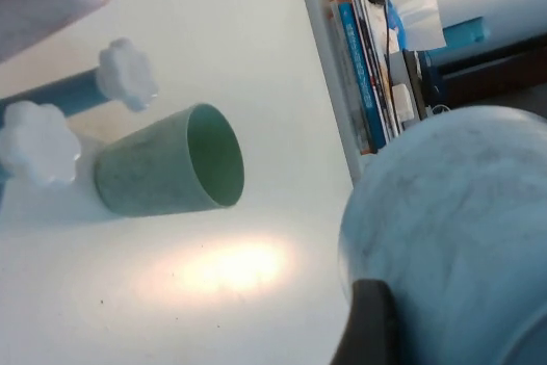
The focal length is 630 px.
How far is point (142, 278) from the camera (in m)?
0.482
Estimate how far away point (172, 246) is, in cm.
52.6
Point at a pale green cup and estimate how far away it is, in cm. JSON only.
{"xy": [180, 164], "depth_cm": 40.9}
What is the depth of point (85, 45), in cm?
49.7
